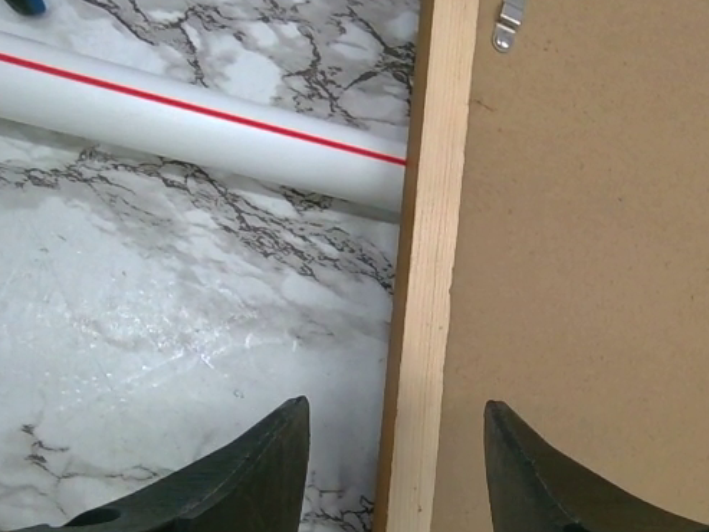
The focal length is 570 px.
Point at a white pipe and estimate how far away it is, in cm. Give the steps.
Position in the image: (19, 79)
Edge pixels: (168, 155), (186, 84)
Span in the image = sqrt((186 - 168)^2 + (155 - 84)^2) = 73 px
Actual span ≈ 2.3 cm
Depth = focal length * actual span / span in the image = 570 * 2.3 / 73 = 18.0 cm
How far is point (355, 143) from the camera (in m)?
0.193
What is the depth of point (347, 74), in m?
0.221
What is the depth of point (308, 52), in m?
0.217
